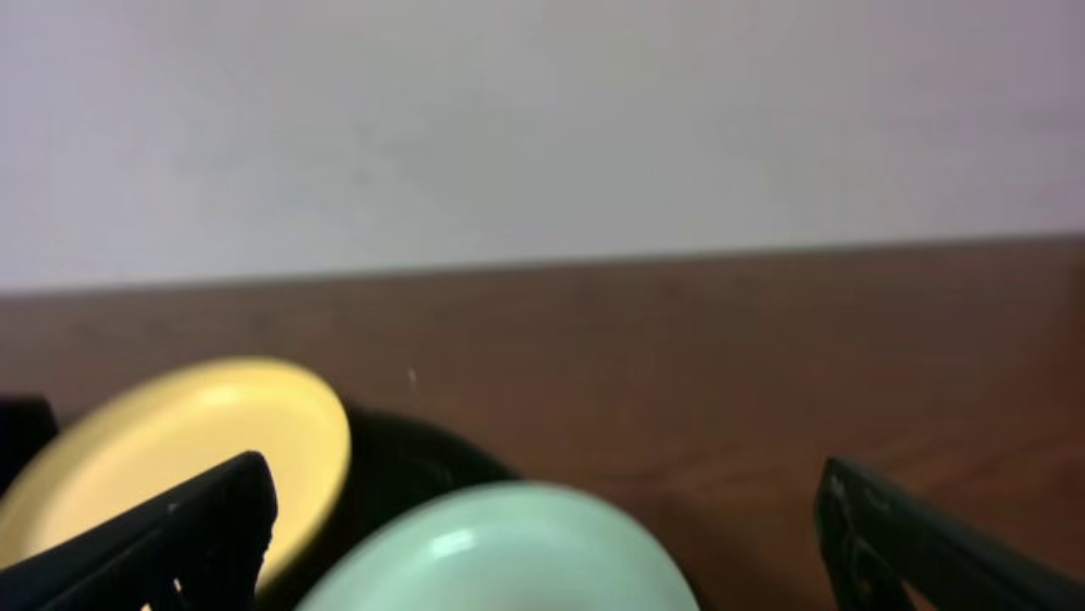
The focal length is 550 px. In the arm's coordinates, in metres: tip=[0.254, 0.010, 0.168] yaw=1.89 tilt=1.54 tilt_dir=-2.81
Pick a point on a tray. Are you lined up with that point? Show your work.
Tray: pixel (409, 459)
Going straight down, the gripper lands: below the image
Gap right in the image ≈ -0.105 m
Gap up in the image ≈ 0.200 m
Image right, in the arm's axes = (cos(yaw), sin(yaw)) = (cos(1.89), sin(1.89)) = (-0.314, 0.949)
Image up, in the arm's axes = (-sin(yaw), cos(yaw)) = (-0.949, -0.314)
Move = gap right × image right + gap up × image up = -0.105 × (-0.314, 0.949) + 0.200 × (-0.949, -0.314) = (-0.157, -0.162) m
New position = tip + move = (0.254, 0.010) + (-0.157, -0.162) = (0.097, -0.152) m
Distance to move = √((-0.157)² + (-0.162)²) = 0.226 m
Lined up (within 0.02 m)? 0.226 ≥ 0.02, so no
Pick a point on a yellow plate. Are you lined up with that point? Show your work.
Yellow plate: pixel (178, 448)
Going straight down, the gripper lands: below the image
Gap right in the image ≈ -0.252 m
Gap up in the image ≈ 0.201 m
Image right, in the arm's axes = (cos(yaw), sin(yaw)) = (cos(1.89), sin(1.89)) = (-0.314, 0.949)
Image up, in the arm's axes = (-sin(yaw), cos(yaw)) = (-0.949, -0.314)
Move = gap right × image right + gap up × image up = -0.252 × (-0.314, 0.949) + 0.201 × (-0.949, -0.314) = (-0.112, -0.302) m
New position = tip + move = (0.254, 0.010) + (-0.112, -0.302) = (0.142, -0.292) m
Distance to move = √((-0.112)² + (-0.302)²) = 0.322 m
Lined up (within 0.02 m)? 0.322 ≥ 0.02, so no
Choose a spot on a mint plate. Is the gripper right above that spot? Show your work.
Mint plate: pixel (500, 552)
Going straight down, the gripper lands: below the image
Gap right in the image ≈ -0.038 m
Gap up in the image ≈ 0.118 m
Image right, in the arm's axes = (cos(yaw), sin(yaw)) = (cos(1.89), sin(1.89)) = (-0.314, 0.949)
Image up, in the arm's axes = (-sin(yaw), cos(yaw)) = (-0.949, -0.314)
Move = gap right × image right + gap up × image up = -0.038 × (-0.314, 0.949) + 0.118 × (-0.949, -0.314) = (-0.100, -0.073) m
New position = tip + move = (0.254, 0.010) + (-0.100, -0.073) = (0.154, -0.063) m
Distance to move = √((-0.100)² + (-0.073)²) = 0.124 m
Lined up (within 0.02 m)? 0.124 ≥ 0.02, so no
